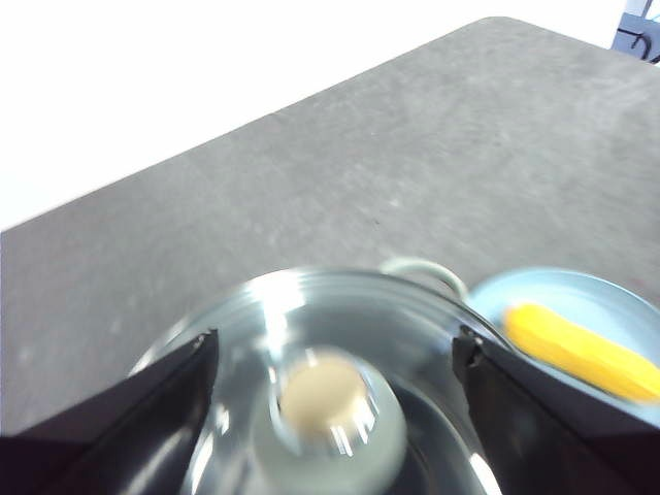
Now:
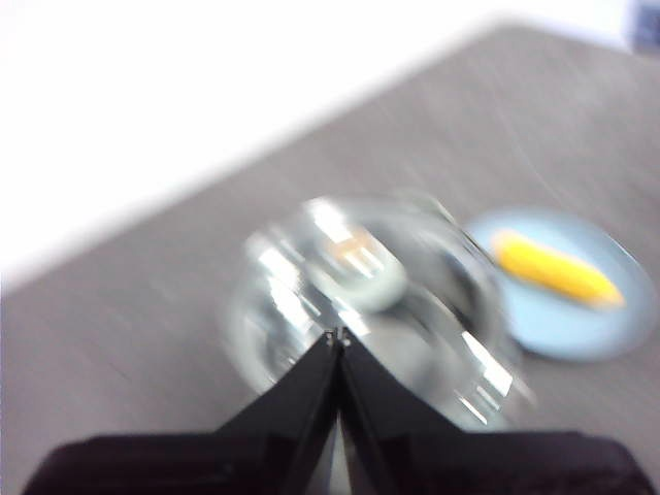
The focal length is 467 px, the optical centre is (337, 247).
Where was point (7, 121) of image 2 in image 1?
out of view
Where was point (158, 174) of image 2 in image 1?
[39, 180]
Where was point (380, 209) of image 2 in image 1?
[365, 286]
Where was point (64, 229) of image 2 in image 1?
out of view
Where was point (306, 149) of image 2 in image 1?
[250, 153]
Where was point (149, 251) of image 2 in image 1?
[17, 294]
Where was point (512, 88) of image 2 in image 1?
[506, 91]
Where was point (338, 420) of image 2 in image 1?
on the gripper
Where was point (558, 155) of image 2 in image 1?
[570, 183]
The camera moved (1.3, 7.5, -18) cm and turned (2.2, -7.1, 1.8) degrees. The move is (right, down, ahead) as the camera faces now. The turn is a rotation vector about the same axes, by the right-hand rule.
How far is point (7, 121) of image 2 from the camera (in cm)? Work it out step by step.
Match in image 1: out of view, so can't triangulate
Depth by eye ≈ 62.2 cm
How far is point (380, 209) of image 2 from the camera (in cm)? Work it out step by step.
Match in image 1: (365, 286)
Lens distortion: small
Without the rotation = (365, 286) rotated by (-2.2, 7.1, -1.8) degrees = (426, 303)
Disparity in y = 303 - 209 = 94 px
Pixels from centre = 303 - 247 = 56 px
Depth = (focal length × move down - pixels from centre × move ahead) / disparity = (467 × 7.5 - 56 × (-18)) / 94 = (3502.5 - (-1008)) / 94 = 4510.5 / 94 = 48.0 cm
